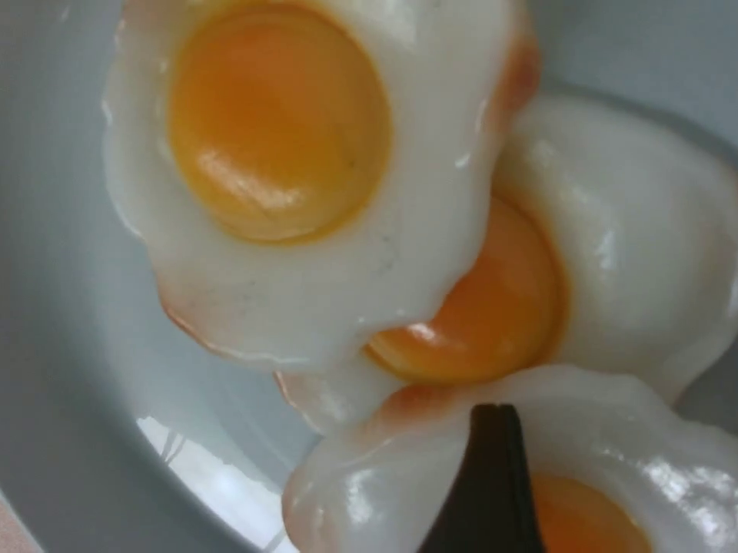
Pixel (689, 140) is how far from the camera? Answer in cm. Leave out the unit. 10.6
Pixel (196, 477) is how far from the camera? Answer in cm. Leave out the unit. 14.9
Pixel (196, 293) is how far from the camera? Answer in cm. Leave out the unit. 11.0
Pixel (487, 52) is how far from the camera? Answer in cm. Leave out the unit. 9.4
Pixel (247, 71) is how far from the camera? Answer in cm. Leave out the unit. 10.2
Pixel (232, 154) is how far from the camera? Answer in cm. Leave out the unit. 10.3
